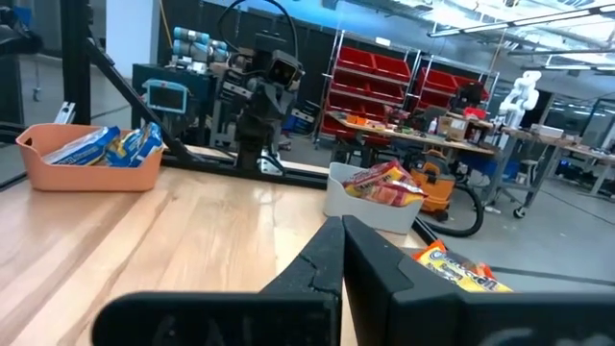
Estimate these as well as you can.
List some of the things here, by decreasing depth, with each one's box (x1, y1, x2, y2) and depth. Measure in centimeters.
- red storage bin: [363, 102, 384, 121]; 457.3 cm
- red storage bin: [369, 80, 405, 104]; 456.5 cm
- red storage bin: [327, 94, 364, 116]; 456.3 cm
- red storage bin: [417, 67, 457, 94]; 455.5 cm
- red storage bin: [332, 71, 369, 95]; 453.6 cm
- red storage bin: [373, 55, 410, 83]; 447.9 cm
- red storage bin: [337, 46, 376, 73]; 441.1 cm
- cardboard box: [437, 116, 468, 141]; 352.9 cm
- wooden workbench: [328, 115, 495, 155]; 320.9 cm
- orange vacuum cleaner: [410, 150, 455, 222]; 299.8 cm
- red snack bag: [343, 161, 413, 197]; 63.2 cm
- white plastic bin: [324, 162, 422, 235]; 60.8 cm
- red snack bag: [362, 181, 425, 207]; 58.4 cm
- orange plastic bin: [16, 124, 162, 191]; 52.9 cm
- blue snack bag: [106, 123, 162, 167]; 52.3 cm
- blue snack bag: [42, 127, 120, 165]; 50.0 cm
- wooden workbench: [0, 168, 325, 346]; 37.0 cm
- yellow snack bag: [414, 242, 512, 292]; 37.0 cm

